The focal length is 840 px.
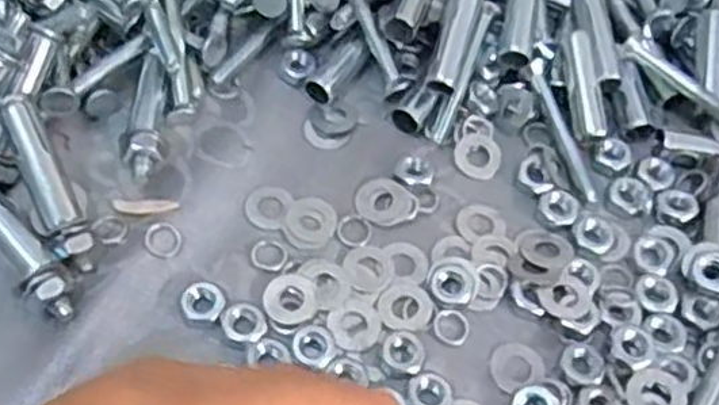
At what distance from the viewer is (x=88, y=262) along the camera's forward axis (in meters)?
0.250

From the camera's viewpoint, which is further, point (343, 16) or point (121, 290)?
point (343, 16)

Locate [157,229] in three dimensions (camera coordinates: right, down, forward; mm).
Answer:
(-63, 8, 257)

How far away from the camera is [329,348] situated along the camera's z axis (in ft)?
0.799

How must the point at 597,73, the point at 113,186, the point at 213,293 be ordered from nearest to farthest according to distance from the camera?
the point at 213,293, the point at 113,186, the point at 597,73

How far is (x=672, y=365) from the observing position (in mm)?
250

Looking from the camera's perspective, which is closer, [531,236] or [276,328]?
[276,328]

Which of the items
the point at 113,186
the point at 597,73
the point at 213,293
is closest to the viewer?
the point at 213,293

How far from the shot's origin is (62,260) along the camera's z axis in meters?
0.244

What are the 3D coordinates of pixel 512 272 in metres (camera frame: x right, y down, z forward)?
(0.048, 0.022, 0.266)

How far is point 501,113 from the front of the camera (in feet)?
0.991

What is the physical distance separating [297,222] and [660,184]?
0.415ft

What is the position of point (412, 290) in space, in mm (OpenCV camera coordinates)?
(16, 28, 262)

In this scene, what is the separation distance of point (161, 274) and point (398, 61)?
0.117 m

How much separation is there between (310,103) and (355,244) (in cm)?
6.0

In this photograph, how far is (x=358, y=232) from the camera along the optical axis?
27.1 cm

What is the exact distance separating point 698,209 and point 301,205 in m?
0.132

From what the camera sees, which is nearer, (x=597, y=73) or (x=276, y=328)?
(x=276, y=328)

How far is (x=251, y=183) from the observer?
275 millimetres

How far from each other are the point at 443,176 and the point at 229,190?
0.073 m

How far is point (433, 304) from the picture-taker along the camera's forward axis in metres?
0.257

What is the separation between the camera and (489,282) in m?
0.265

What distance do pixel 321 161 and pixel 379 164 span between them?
0.066ft
